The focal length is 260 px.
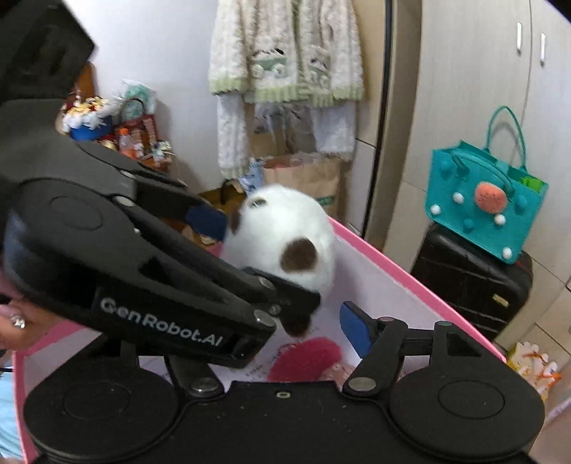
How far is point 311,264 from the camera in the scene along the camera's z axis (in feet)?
0.425

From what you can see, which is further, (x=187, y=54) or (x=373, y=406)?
(x=187, y=54)

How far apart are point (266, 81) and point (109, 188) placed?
836 millimetres

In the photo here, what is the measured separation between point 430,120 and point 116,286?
2.912 ft

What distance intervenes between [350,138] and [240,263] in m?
1.078

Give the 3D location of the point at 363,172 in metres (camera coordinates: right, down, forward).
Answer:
(0.364, -0.344, 1.129)

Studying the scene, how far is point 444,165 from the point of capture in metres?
0.526

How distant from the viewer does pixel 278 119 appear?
1357 millimetres

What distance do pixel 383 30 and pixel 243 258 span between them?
3.424 feet

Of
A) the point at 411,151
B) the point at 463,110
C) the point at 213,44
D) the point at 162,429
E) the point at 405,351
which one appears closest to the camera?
the point at 162,429

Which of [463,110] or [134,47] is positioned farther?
[134,47]

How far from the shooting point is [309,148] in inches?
46.03

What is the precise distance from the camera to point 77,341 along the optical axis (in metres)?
0.153

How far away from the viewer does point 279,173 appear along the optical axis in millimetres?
1029

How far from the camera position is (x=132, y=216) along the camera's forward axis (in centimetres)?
8.3

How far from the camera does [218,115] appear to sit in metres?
0.846

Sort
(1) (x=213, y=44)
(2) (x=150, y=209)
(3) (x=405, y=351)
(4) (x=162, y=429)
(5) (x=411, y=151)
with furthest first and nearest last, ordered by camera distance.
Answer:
(5) (x=411, y=151) > (1) (x=213, y=44) > (2) (x=150, y=209) > (3) (x=405, y=351) > (4) (x=162, y=429)

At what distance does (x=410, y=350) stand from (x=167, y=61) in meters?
1.449

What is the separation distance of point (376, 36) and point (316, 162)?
1.929 feet

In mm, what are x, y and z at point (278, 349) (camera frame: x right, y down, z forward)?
(-4, 97, 242)

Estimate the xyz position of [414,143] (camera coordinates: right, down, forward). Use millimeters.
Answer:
(433, -345, 751)

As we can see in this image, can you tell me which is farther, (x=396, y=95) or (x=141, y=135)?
(x=141, y=135)

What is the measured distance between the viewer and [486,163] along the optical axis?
36.4cm
